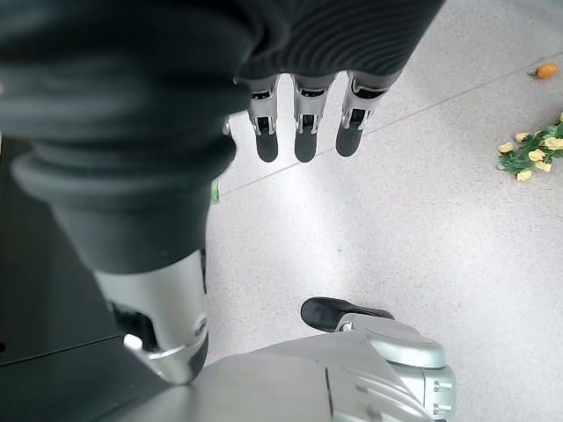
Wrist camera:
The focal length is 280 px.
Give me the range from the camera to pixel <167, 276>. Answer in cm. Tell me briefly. About 7 cm from the camera.
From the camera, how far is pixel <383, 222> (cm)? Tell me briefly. Roughly 54 cm from the viewpoint.
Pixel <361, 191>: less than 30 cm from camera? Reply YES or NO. NO
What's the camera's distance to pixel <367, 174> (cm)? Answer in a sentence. It's 57 cm away.
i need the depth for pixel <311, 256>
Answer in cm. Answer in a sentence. I'd estimate 56 cm.
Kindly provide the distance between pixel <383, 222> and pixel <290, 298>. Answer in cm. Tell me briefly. ~24 cm
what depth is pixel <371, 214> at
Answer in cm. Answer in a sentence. It's roughly 55 cm from the lens.
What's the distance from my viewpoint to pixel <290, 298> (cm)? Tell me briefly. 56 cm.
